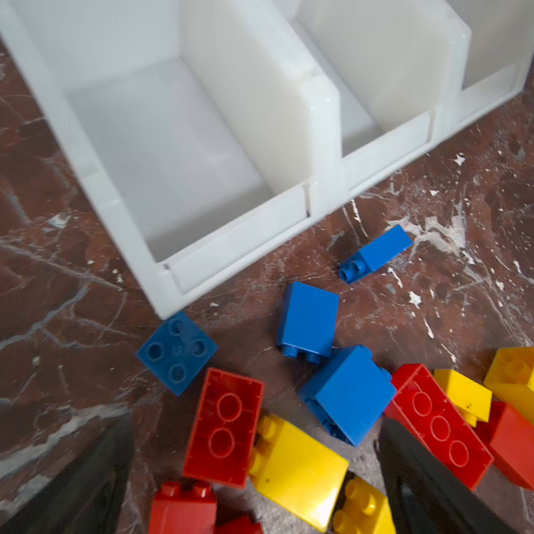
In a y-up frame laid over the photo, is the y component of the offset vector from the yellow brick at 297,471 toward the blue lego at 308,316 negative or positive? Format: JSON
Answer: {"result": "positive"}
Picture a shutter sliding up over the image from the bottom. Which gets covered first: the yellow brick at 297,471 or the blue lego at 308,316? Format: JSON
Answer: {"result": "the yellow brick"}
Which way, right or left in the camera view, would the studs-up blue brick at 178,349 need to slide to close the horizontal gap with the yellow brick at 297,471? Format: JSON
Answer: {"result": "right"}
Hauling the blue lego at 308,316 over to the studs-up blue brick at 178,349, which side of the blue lego at 308,316 is the trailing side, left or right? Format: JSON
Answer: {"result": "right"}
